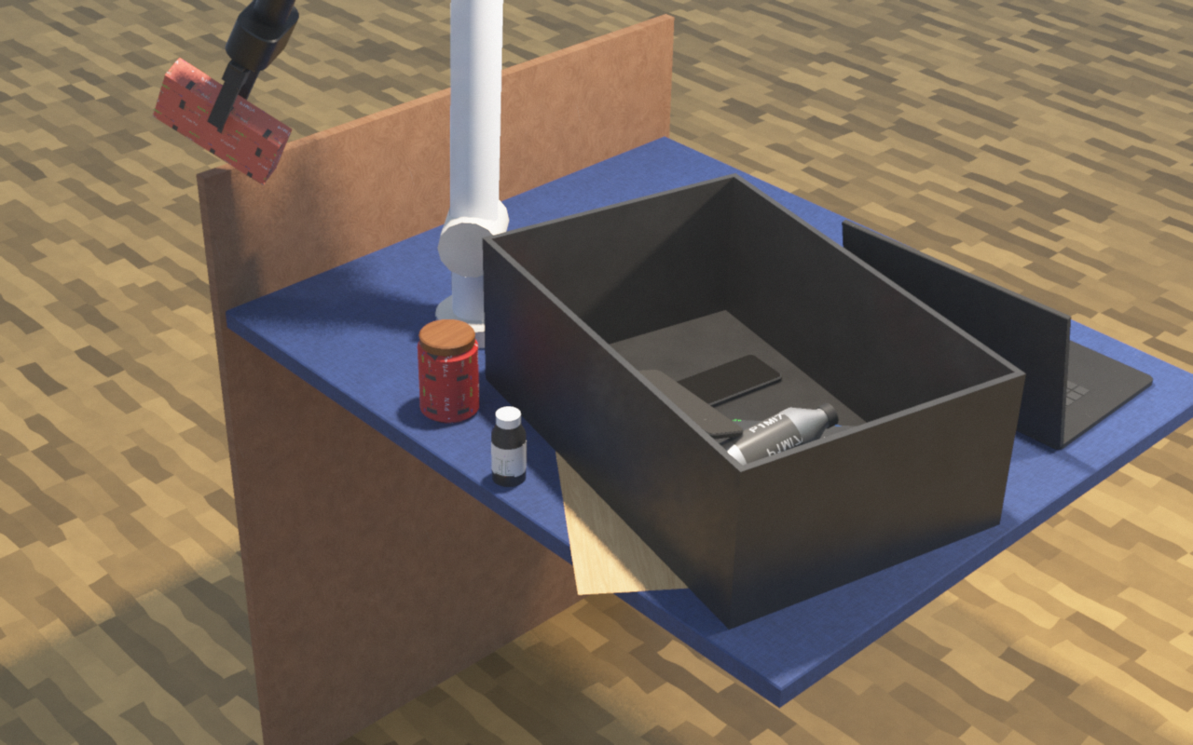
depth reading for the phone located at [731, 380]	2.42 m
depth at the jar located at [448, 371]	2.29 m
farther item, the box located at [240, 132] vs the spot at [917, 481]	The box located at [240, 132]
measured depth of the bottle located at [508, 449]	2.19 m
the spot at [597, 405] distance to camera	2.14 m
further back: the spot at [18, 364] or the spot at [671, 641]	The spot at [18, 364]
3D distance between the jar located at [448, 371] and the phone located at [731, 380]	0.40 m
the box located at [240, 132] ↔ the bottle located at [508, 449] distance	0.58 m
